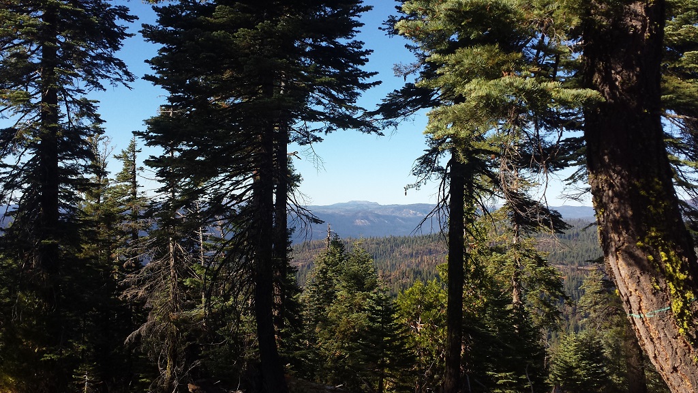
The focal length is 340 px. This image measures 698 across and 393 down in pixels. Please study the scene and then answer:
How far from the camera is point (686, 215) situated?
9102mm

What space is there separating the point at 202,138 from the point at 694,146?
456 inches

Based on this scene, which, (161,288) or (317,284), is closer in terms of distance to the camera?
(161,288)

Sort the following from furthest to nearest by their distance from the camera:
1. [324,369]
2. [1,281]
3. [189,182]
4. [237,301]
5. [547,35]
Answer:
[324,369], [1,281], [237,301], [189,182], [547,35]

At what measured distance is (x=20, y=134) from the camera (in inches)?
435

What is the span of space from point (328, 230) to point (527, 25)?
67.3ft

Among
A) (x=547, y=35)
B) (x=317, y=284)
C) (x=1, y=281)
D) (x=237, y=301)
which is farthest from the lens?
(x=317, y=284)

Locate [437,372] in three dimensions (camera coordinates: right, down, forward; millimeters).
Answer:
(3864, 7624, 14625)

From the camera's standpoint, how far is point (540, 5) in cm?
394

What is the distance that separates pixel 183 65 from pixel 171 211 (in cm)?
330

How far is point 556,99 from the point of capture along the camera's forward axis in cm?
363

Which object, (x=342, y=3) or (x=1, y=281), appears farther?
(x=1, y=281)

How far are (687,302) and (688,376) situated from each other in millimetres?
764

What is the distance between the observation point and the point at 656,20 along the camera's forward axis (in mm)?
3893

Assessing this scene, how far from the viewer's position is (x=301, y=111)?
7.89 m

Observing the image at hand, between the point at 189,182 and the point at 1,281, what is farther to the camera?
the point at 1,281

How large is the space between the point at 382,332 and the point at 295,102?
352 inches

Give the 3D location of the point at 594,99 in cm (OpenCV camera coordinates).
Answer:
(271, -107, 373)

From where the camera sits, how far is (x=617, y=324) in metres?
15.5

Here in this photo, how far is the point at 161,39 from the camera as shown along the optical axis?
7.70 m

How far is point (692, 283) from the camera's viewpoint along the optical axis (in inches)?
146

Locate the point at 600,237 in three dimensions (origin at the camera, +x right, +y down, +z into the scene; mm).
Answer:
(3095, 500, 4148)

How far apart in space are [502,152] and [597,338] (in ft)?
129
